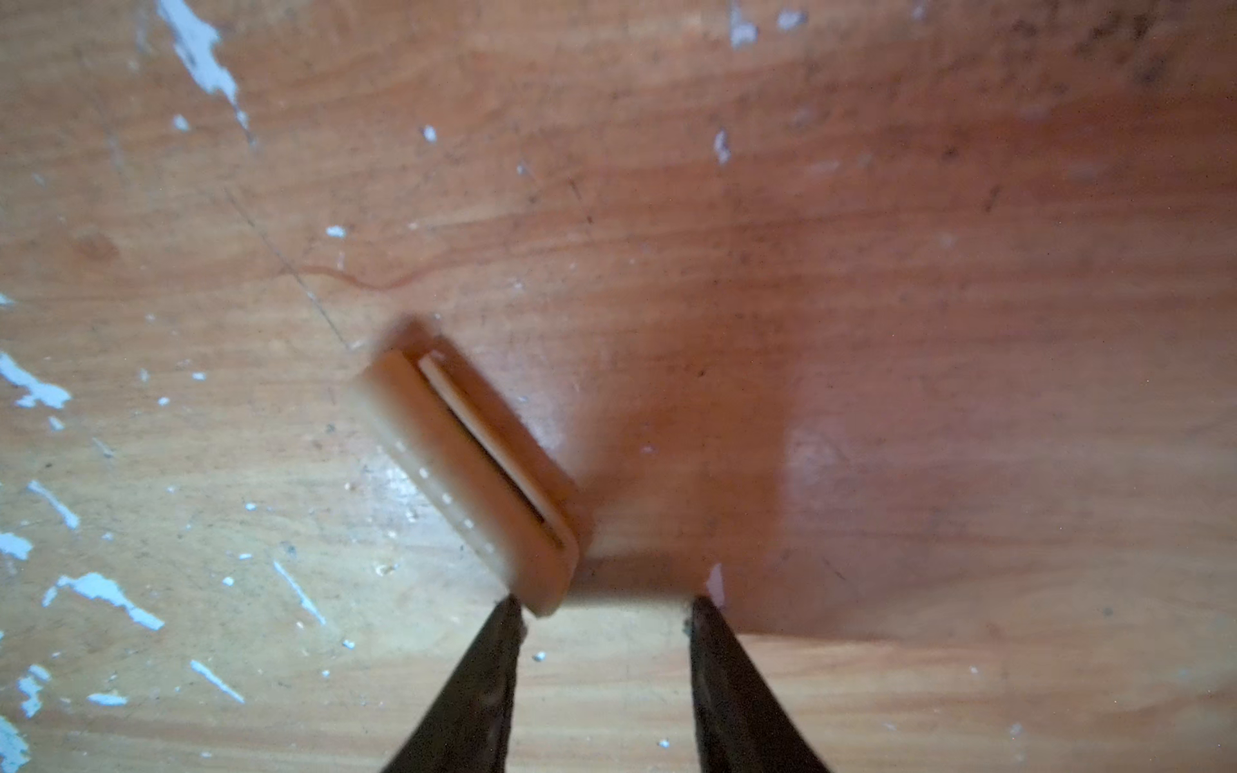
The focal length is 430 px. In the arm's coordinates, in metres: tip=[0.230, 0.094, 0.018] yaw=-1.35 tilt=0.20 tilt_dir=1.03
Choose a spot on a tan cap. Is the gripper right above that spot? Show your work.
Tan cap: pixel (469, 469)
Spot straight below the gripper: (603, 600)
Offset right in the image ≈ -0.024 m
Offset up in the image ≈ 0.035 m
Image right, in the arm's axes = (cos(yaw), sin(yaw)) = (cos(-1.35), sin(-1.35)) = (0.219, -0.976)
Image up, in the arm's axes = (-sin(yaw), cos(yaw)) = (0.976, 0.219)
Move = offset right × image right + offset up × image up = -0.024 × (0.219, -0.976) + 0.035 × (0.976, 0.219) = (0.029, 0.031) m
Goal = tip + move = (0.230, 0.094) + (0.029, 0.031) = (0.259, 0.125) m
Length of the move = √(0.029² + 0.031²) = 0.042 m
Lined up (within 0.02 m)? 0.042 ≥ 0.02, so no
